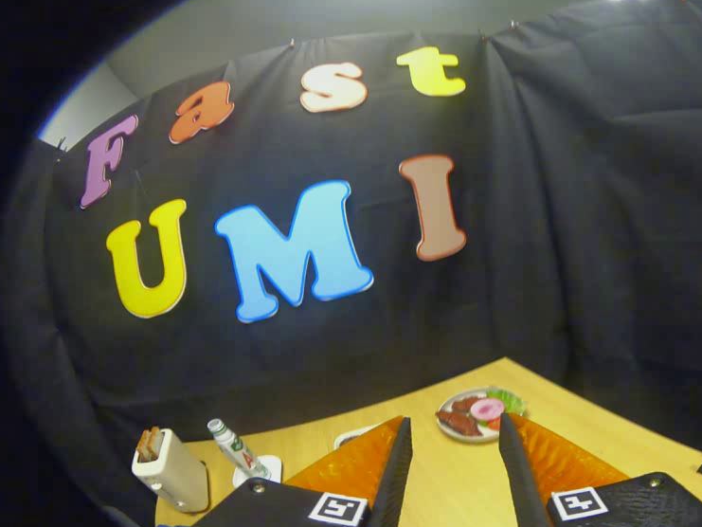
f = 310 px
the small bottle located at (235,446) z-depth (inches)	20.8
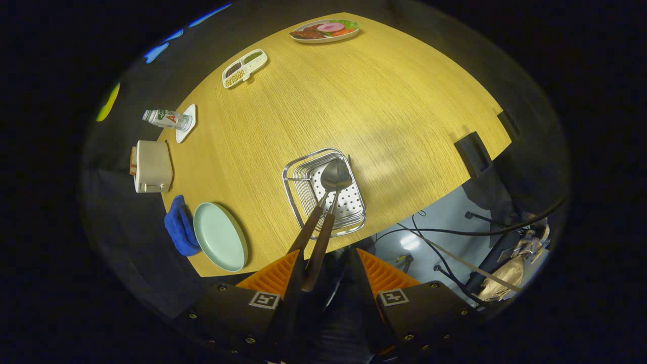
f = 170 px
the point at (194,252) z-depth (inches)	13.6
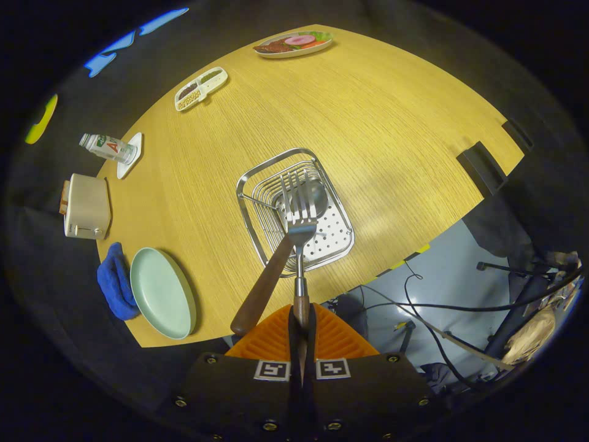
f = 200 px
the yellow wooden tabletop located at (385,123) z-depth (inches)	9.4
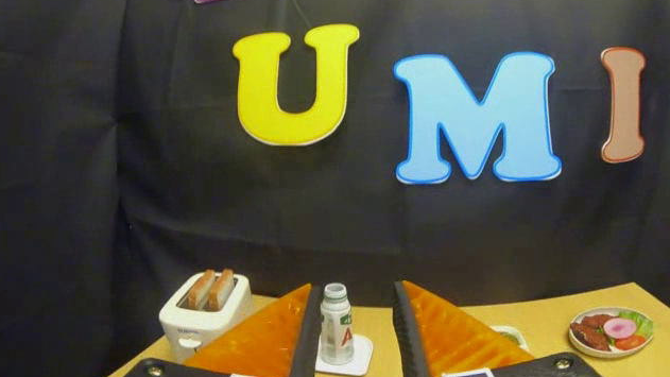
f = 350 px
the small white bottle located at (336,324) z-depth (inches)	21.8
